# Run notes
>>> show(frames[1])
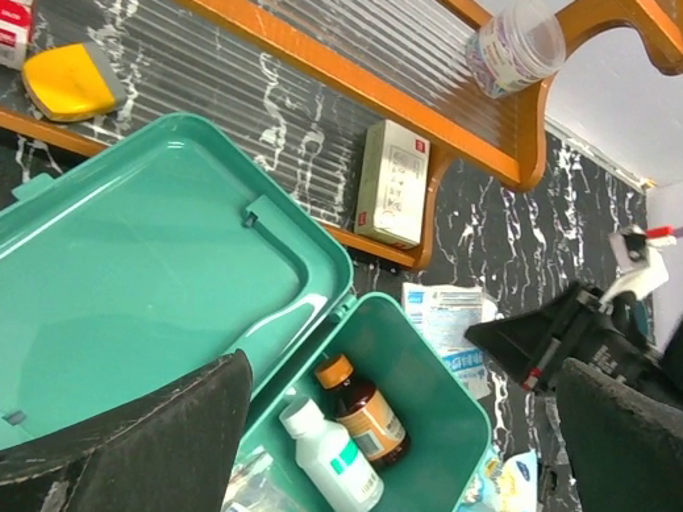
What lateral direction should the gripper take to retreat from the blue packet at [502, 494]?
Left.
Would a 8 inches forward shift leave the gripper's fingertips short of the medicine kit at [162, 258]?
No.
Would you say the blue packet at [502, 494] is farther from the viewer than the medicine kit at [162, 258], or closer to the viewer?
Farther.
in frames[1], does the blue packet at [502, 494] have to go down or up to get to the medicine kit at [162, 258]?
Up.
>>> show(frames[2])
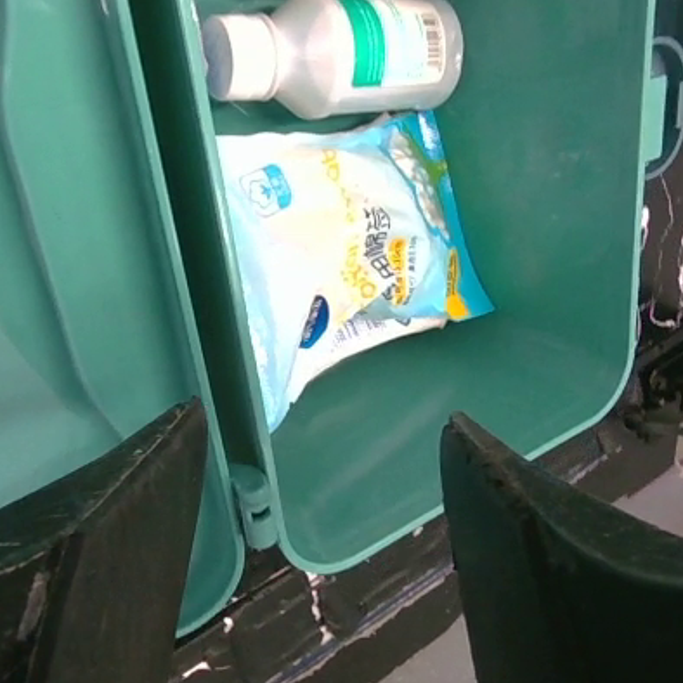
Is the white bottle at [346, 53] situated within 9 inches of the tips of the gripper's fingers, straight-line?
Yes.
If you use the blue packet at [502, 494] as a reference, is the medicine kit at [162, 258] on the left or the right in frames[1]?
Left.
